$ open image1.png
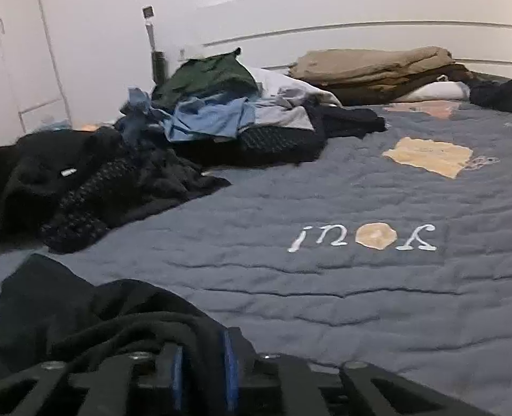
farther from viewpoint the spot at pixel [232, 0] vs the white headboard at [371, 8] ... the spot at pixel [232, 0]
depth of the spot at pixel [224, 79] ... 41.3 inches
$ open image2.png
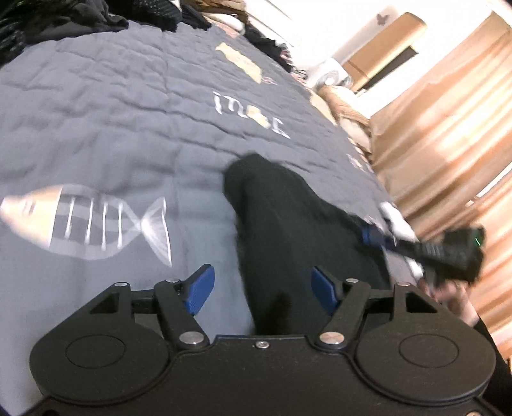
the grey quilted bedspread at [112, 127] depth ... 7.4 inches
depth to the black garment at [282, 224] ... 8.7 inches
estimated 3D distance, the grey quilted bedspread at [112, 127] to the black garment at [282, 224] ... 7.5 inches
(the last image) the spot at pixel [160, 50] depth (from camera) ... 14.1 inches
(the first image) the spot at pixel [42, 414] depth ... 2.4 inches
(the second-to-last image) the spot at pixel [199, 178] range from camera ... 30.6 inches
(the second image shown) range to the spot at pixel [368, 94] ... 69.0 inches
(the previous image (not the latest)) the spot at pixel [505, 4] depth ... 52.2 inches
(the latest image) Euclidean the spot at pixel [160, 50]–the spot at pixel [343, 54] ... 81.4 inches
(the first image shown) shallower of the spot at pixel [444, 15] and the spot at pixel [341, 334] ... the spot at pixel [341, 334]
